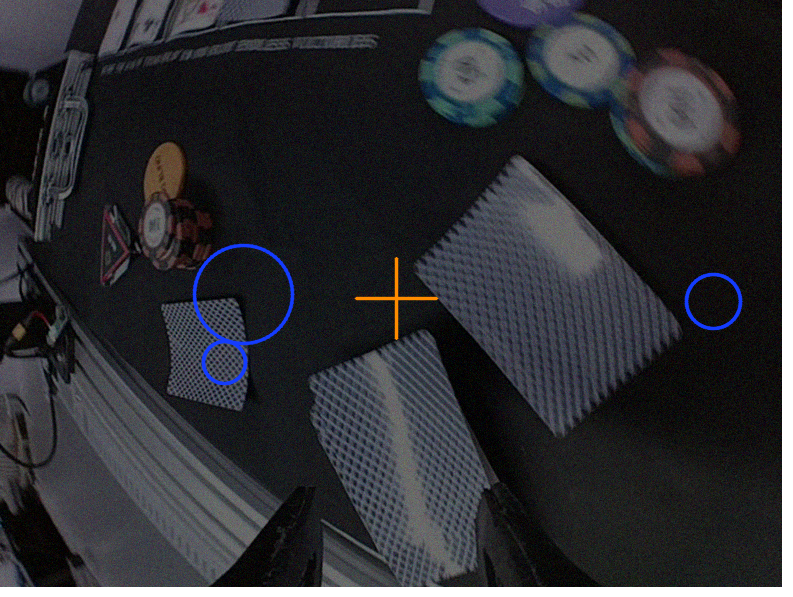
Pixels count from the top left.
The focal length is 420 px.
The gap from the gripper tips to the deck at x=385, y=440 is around 6.5 centimetres.
